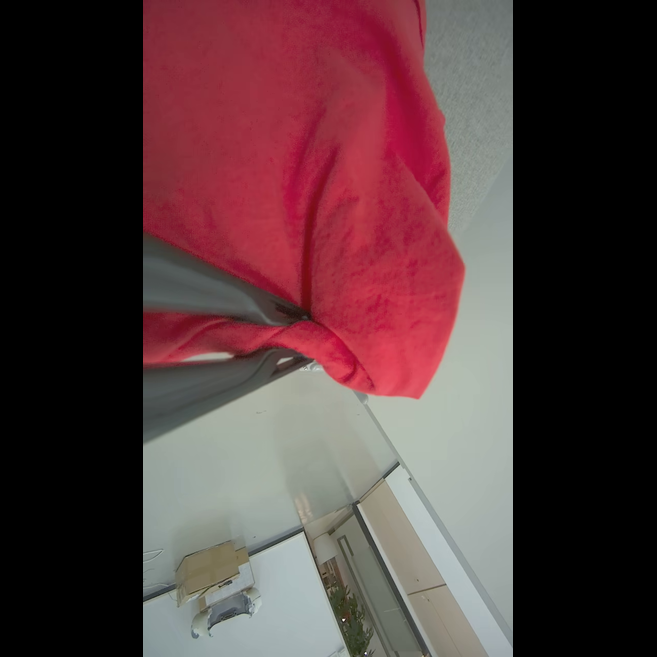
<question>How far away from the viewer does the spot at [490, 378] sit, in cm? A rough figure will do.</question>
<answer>57 centimeters</answer>
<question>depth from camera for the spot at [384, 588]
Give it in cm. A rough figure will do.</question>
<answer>292 centimeters</answer>
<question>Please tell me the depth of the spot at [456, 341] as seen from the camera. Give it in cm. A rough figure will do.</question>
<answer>63 centimeters</answer>
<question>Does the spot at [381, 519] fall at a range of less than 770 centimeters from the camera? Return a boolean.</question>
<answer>True</answer>
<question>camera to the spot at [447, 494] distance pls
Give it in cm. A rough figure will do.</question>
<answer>65 centimeters</answer>
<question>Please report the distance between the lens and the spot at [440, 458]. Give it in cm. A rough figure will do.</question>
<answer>67 centimeters</answer>
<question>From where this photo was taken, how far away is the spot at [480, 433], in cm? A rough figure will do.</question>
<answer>59 centimeters</answer>
